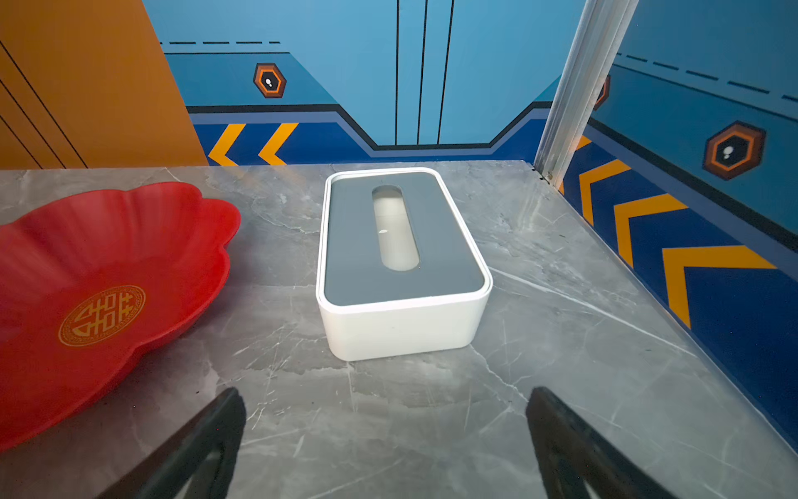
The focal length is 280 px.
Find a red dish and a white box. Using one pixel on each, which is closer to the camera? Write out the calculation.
Red dish: pixel (108, 281), depth ≈ 27.1 cm
White box: pixel (401, 259), depth ≈ 21.9 cm
Depths: 21.9 < 27.1
Answer: white box
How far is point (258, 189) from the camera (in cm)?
40.0
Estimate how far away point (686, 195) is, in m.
0.29
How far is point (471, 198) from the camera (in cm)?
38.5
